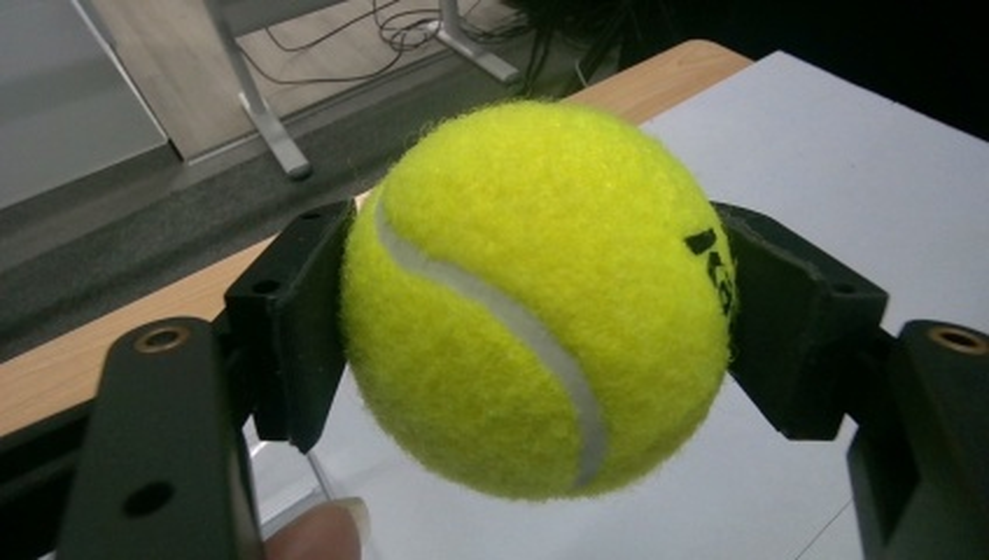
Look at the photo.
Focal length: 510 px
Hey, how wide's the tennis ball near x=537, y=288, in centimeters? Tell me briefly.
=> A grasp on the tennis ball near x=537, y=288 requires a jaw opening of about 6.7 cm.
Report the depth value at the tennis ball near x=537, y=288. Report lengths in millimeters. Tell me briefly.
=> Relative to the camera, the tennis ball near x=537, y=288 sits at a depth of 72 mm.
